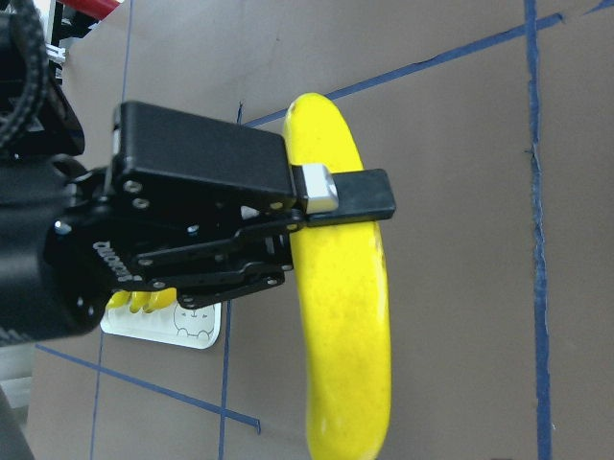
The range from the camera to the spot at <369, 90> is 49.3 cm.
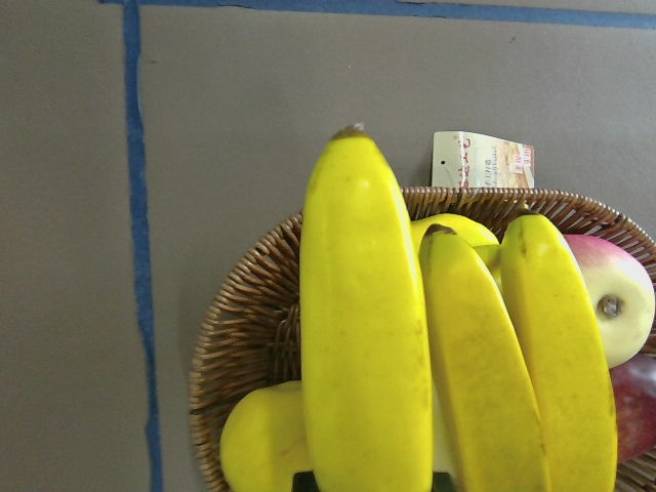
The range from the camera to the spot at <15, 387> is 27.2 cm.
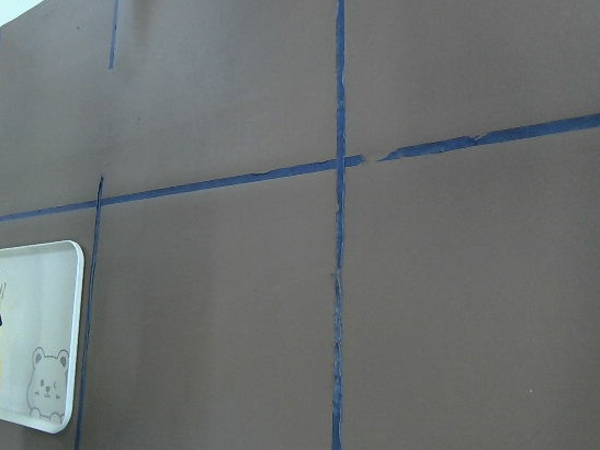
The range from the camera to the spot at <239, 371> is 53.2 cm.
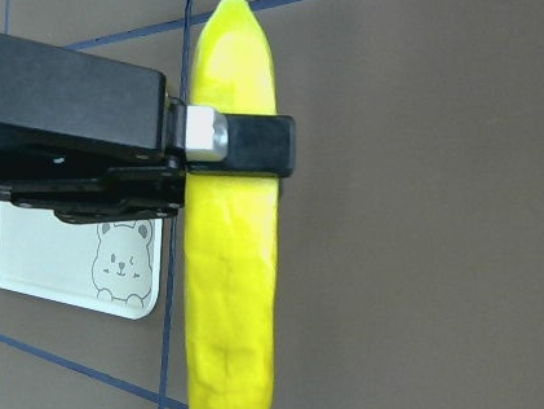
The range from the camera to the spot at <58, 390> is 74.9 cm.
